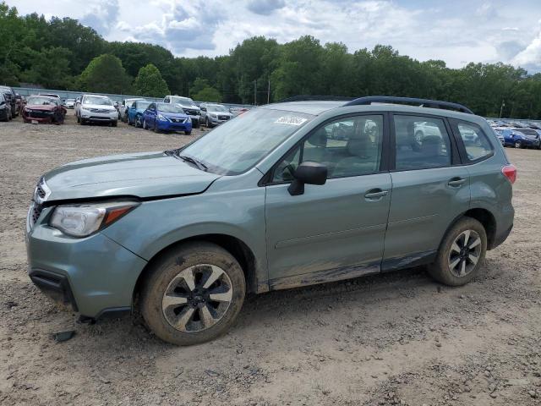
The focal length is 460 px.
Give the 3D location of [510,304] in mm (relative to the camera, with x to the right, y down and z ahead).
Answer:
(2297, 965, 4422)

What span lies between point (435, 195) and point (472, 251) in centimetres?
91

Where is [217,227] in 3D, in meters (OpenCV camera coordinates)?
(-0.37, 0.17, 3.24)

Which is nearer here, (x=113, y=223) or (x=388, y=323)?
(x=113, y=223)

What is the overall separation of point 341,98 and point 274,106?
68 centimetres

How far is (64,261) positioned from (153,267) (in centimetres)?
56

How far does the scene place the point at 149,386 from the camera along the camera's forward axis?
9.56 feet

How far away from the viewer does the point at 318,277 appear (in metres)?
3.81

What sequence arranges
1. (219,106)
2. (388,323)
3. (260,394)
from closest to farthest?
(260,394) → (388,323) → (219,106)

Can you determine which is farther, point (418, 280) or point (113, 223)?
point (418, 280)

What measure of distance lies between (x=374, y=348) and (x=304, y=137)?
67.0 inches

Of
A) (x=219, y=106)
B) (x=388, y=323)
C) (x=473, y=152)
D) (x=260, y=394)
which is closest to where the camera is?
(x=260, y=394)

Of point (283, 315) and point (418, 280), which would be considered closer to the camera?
point (283, 315)

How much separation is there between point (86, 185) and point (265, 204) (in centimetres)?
128

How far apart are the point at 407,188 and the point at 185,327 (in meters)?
2.20

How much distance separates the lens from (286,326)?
374 cm

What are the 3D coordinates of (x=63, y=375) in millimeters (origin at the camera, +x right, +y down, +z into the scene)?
(-1325, 1109, 2969)

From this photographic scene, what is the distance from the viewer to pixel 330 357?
3.33 metres

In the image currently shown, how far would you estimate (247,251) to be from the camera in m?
3.48

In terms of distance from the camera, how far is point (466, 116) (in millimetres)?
4766

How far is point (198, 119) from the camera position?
27.6 m

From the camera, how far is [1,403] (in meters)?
2.67

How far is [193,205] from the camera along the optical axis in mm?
3188
